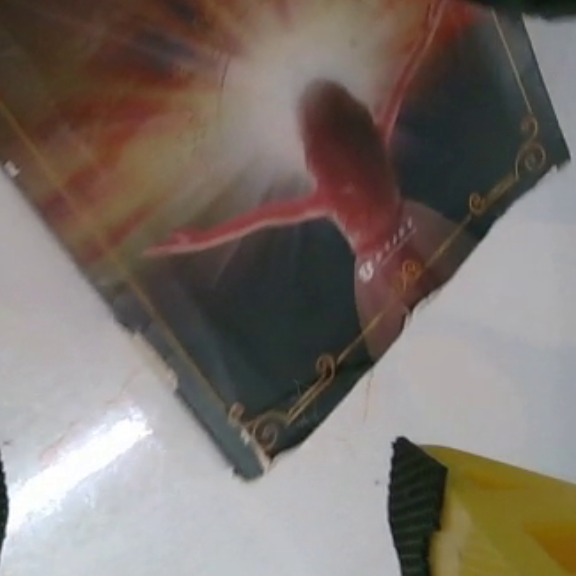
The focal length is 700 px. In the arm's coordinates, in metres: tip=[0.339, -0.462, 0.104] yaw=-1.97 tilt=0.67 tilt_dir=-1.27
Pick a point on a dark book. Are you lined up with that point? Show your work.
Dark book: at (268, 137)
Going straight down, the gripper lands at: (27, 355)
Gap right in the picture: about 0.062 m
Gap up in the picture: about 0.050 m
Picture right, in the arm's axes = (cos(yaw), sin(yaw)) = (cos(-1.97), sin(-1.97)) = (-0.389, -0.921)
Picture up, in the arm's axes = (-sin(yaw), cos(yaw)) = (0.921, -0.389)
Move = gap right * picture right + gap up * picture up = 0.062 * (-0.389, -0.921) + 0.050 * (0.921, -0.389) = (0.022, -0.077) m
Target = tip + move = (0.339, -0.462) + (0.022, -0.077) = (0.361, -0.539) m
Distance to move = sqrt(0.022^2 + (-0.077)^2) = 0.080 m
Lined up (within 0.02 m)? 0.080 >= 0.02, so no
